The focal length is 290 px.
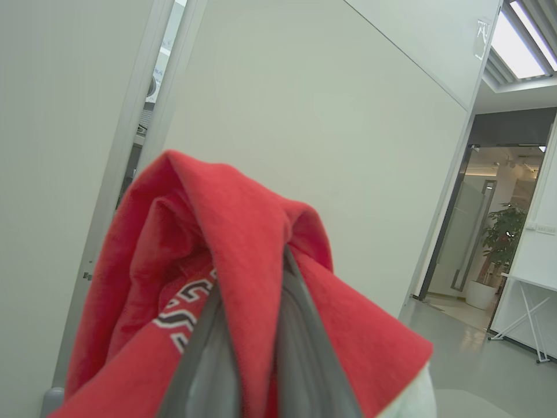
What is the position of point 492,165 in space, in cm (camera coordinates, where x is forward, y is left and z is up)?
(421.9, -298.9, 61.4)

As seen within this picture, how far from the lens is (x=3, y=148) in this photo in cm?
41.4

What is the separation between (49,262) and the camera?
1.563ft

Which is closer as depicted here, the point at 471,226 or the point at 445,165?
the point at 445,165

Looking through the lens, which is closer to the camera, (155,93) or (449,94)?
(155,93)

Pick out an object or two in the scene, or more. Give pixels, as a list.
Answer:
- red garment [238, 209]

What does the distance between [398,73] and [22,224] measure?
0.999 metres

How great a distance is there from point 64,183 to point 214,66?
369 mm

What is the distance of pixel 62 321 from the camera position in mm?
503

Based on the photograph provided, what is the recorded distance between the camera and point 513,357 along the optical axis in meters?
2.743

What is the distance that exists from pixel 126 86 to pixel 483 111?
4840mm

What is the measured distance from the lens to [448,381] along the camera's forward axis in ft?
6.372

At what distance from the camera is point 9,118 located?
0.412 m

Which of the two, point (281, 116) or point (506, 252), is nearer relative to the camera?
point (281, 116)

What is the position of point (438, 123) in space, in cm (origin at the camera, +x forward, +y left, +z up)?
(101.1, -54.0, 29.0)

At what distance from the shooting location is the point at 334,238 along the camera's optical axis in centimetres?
83.8

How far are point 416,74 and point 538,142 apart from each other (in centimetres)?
384.0

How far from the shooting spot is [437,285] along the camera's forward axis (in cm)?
419.1
